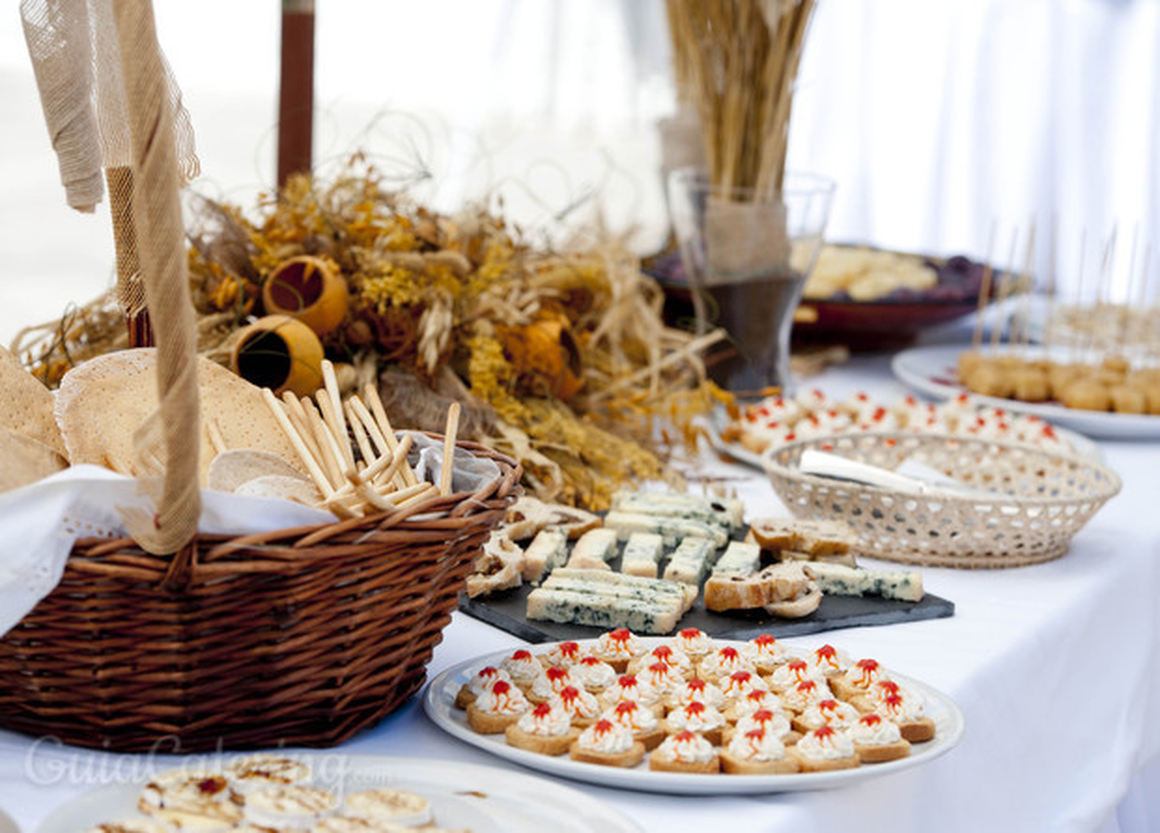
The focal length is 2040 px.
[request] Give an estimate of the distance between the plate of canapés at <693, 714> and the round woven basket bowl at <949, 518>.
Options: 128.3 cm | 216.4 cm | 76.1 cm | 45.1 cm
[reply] 45.1 cm
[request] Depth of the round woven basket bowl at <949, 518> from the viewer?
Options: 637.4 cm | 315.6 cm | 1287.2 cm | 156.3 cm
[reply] 156.3 cm
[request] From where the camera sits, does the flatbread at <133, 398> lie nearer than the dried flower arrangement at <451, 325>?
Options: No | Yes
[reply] Yes
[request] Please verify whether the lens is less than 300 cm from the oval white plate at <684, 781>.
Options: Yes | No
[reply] Yes
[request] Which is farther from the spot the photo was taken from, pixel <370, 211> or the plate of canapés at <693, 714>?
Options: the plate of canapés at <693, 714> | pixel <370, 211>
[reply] pixel <370, 211>
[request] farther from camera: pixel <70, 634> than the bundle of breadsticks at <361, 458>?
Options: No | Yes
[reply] No
